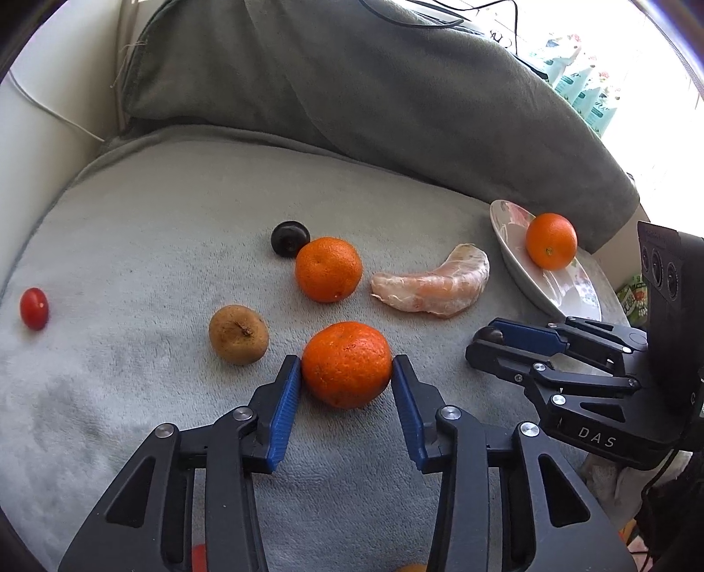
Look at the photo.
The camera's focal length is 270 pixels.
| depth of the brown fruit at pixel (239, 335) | 10.7 cm |
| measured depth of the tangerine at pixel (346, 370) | 10.2 cm |
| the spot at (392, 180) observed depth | 26.5 cm |
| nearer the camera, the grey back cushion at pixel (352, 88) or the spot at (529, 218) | the grey back cushion at pixel (352, 88) |
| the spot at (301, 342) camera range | 13.6 cm |
